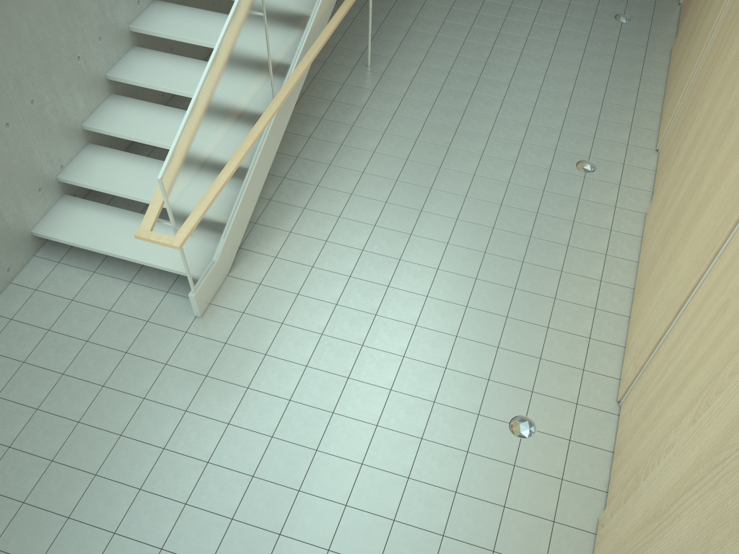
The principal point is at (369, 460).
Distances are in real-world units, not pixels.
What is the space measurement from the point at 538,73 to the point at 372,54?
178 cm

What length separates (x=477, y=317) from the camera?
476 cm

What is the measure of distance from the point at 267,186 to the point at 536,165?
8.20 ft

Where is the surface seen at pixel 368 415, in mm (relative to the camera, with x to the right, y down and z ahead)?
(-8, -311, 4278)

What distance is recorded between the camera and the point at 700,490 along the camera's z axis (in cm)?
248

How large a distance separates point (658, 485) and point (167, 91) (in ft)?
16.2

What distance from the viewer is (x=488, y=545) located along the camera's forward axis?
3.82m

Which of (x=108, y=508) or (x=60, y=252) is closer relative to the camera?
(x=108, y=508)

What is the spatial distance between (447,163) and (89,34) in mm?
3125

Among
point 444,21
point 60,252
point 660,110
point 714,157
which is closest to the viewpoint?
point 714,157

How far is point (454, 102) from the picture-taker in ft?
20.3

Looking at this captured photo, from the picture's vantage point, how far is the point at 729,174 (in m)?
3.33

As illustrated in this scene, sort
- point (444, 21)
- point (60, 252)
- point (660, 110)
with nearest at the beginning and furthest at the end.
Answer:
point (60, 252) → point (660, 110) → point (444, 21)

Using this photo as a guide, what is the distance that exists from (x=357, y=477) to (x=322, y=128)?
3.85 meters

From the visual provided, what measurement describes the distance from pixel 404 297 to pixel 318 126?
2.36 m

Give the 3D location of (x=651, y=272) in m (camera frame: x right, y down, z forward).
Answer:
(2.08, -1.39, 4.52)

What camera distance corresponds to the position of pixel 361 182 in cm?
554

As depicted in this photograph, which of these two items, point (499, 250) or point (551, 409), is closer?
point (551, 409)

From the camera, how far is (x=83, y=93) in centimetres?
498

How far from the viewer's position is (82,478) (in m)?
3.98

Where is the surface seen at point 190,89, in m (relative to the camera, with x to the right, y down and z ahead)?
(-1.48, -3.07, 5.07)

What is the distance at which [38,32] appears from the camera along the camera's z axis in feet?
14.5

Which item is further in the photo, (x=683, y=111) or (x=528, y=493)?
(x=683, y=111)
